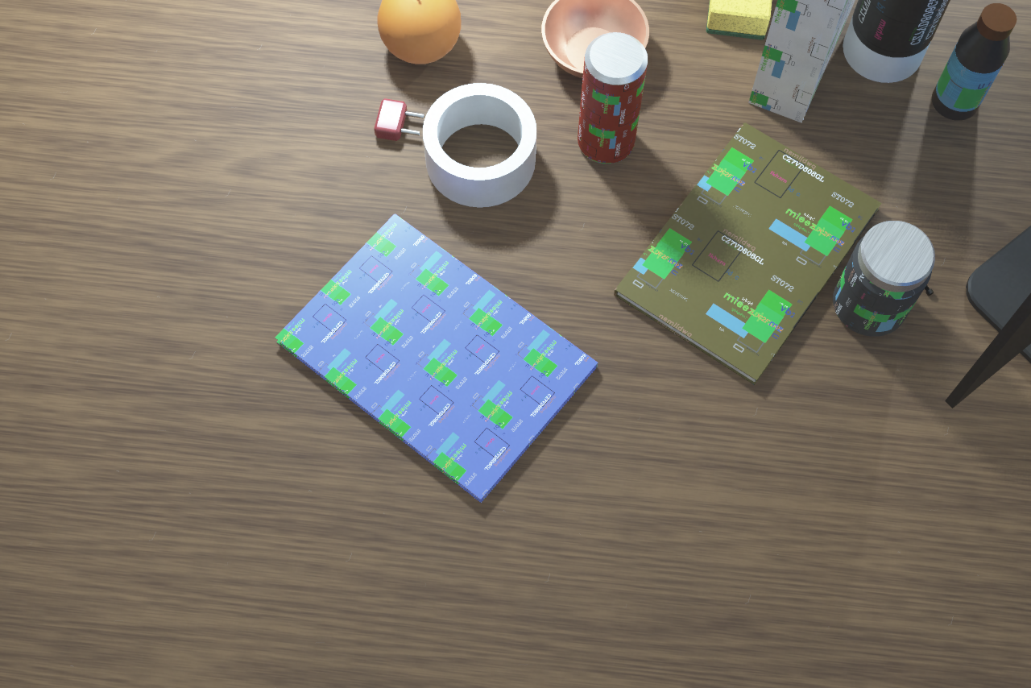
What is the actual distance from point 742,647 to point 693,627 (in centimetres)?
4.0

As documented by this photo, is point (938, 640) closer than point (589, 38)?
Yes

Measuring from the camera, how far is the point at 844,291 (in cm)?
116.7

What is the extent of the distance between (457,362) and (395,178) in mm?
196

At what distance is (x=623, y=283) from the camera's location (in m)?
1.205

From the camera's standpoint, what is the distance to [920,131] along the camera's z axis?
128.3cm

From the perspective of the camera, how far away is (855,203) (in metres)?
1.238

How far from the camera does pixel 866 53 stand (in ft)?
4.199

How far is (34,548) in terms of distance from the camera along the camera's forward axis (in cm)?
111.8

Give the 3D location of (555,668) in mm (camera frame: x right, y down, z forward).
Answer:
(31, 254, 1081)

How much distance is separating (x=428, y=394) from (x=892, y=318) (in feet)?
1.297

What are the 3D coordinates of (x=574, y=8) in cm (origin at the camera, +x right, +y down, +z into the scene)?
(5.6, -31.9, 131.4)

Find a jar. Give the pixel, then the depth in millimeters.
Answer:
(884,278), 1108 millimeters

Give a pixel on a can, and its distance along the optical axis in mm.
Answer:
(611, 97), 1163 mm

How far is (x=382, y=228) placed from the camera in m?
1.227

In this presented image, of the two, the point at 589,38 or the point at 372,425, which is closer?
the point at 372,425

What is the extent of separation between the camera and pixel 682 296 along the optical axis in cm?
120.0

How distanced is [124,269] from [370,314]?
226 millimetres

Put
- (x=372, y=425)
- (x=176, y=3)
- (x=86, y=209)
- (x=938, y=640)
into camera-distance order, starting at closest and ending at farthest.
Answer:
(x=938, y=640) → (x=372, y=425) → (x=86, y=209) → (x=176, y=3)
